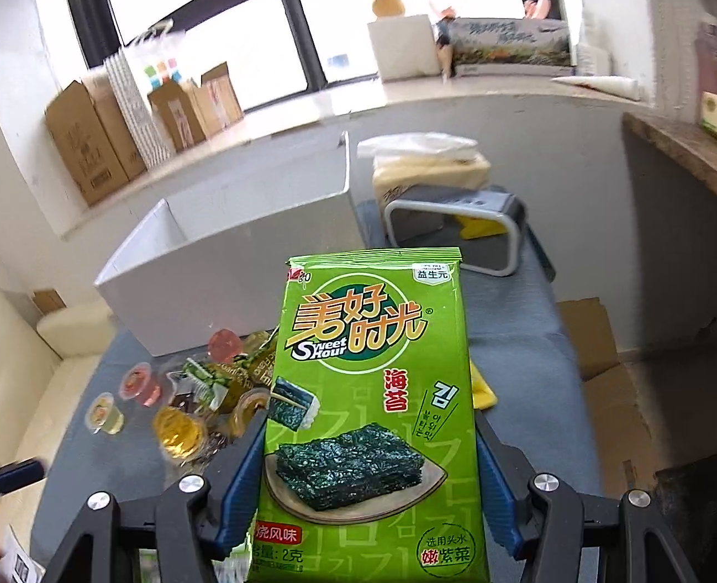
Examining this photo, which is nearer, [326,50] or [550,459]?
[550,459]

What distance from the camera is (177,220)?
45.9 centimetres

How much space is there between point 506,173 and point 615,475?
589 mm

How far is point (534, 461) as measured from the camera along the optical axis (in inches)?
6.93

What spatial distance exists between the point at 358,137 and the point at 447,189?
25.1 cm

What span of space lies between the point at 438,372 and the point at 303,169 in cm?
38.4

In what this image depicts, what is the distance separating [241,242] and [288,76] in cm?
95.0

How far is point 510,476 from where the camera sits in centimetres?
7.1

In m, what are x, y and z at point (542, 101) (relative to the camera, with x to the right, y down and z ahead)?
(0.286, -0.311, 0.421)

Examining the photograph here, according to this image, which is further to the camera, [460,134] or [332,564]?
[460,134]

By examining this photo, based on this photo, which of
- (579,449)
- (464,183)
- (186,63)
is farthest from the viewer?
(186,63)

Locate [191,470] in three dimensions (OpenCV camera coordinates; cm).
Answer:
(-13.9, 14.3, 22.6)

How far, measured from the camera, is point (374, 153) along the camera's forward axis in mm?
356

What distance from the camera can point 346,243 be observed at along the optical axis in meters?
0.275

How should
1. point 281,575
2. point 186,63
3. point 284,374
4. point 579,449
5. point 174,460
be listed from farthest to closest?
point 186,63, point 174,460, point 579,449, point 284,374, point 281,575

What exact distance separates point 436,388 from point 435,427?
0.013 meters

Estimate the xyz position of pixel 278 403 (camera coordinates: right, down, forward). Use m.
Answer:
(-0.026, 0.036, 0.103)

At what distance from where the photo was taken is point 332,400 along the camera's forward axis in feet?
0.337

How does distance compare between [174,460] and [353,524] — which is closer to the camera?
[353,524]

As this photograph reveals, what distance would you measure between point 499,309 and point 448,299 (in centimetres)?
18.0

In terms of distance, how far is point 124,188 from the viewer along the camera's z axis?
2.400ft

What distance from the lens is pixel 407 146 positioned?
1.140 feet

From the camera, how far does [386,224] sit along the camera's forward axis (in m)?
0.350
